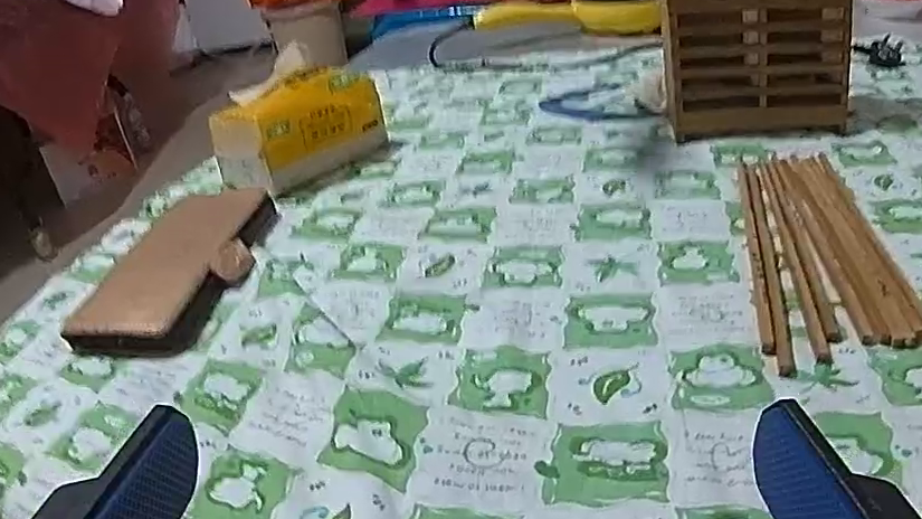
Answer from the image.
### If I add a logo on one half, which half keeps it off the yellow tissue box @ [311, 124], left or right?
right

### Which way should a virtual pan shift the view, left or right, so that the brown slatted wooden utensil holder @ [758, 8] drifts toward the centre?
right

